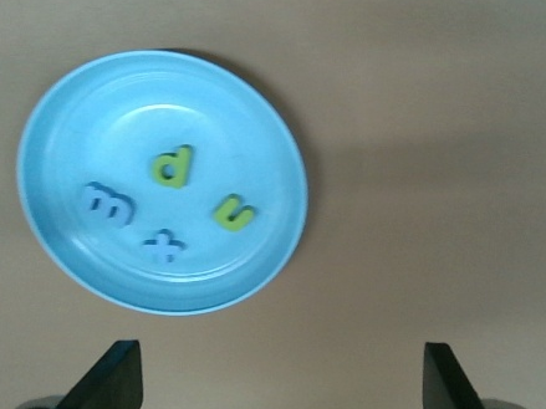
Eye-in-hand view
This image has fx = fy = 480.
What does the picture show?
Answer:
A blue plate holding four small letter-like pieces, two green and two blue, sits on a plain beige-brown surface, with two dark gripper fingers at the bottom edge.
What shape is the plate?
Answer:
Round
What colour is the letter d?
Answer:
The letter d is yellowish green.
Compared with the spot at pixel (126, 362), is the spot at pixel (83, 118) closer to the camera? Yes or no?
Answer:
no
